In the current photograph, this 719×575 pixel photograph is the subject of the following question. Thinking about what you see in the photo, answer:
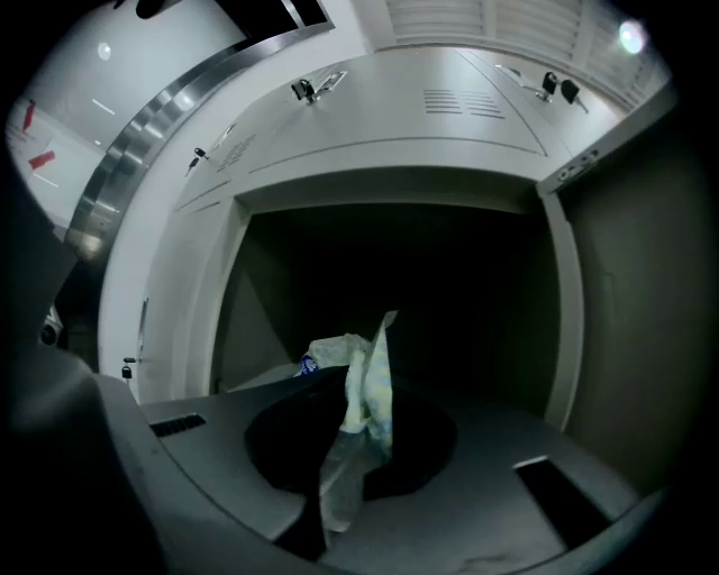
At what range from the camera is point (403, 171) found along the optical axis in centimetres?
9.1

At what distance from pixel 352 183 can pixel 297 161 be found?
2.37 inches

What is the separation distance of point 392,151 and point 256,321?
25.5 centimetres

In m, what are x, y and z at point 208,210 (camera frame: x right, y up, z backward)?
(-0.181, 0.092, -0.156)

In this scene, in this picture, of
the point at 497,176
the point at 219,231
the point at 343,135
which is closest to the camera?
the point at 497,176

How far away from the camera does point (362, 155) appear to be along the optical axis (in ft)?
0.327

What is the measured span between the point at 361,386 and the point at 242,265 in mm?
198

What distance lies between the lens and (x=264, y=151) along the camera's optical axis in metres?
0.149

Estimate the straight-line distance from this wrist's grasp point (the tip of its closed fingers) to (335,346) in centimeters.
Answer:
3.7

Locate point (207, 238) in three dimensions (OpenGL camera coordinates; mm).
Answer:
(-155, 49, -138)

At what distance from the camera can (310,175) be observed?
0.361 ft

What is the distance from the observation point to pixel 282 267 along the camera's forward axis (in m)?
0.262

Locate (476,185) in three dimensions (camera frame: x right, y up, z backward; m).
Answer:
(0.072, 0.061, -0.082)

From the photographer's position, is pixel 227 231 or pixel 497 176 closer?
pixel 497 176

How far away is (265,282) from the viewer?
232 millimetres

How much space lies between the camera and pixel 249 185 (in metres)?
0.134

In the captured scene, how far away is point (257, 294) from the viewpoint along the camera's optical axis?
22.0cm

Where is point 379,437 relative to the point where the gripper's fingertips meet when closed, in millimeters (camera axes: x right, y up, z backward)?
(19, -32, 30)

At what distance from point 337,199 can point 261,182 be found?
0.259 ft

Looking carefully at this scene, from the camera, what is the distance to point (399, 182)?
9.8 centimetres

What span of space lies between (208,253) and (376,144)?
6.84 inches

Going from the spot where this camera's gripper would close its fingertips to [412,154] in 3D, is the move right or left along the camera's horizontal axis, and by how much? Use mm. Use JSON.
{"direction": "right", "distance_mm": 42}

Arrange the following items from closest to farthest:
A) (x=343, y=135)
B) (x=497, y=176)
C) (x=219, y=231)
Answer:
(x=497, y=176)
(x=343, y=135)
(x=219, y=231)

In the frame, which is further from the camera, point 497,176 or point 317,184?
point 317,184

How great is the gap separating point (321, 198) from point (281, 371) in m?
0.276

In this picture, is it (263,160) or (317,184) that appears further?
(263,160)

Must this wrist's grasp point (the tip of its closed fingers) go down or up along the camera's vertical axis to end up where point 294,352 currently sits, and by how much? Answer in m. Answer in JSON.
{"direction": "down", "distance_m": 0.079}
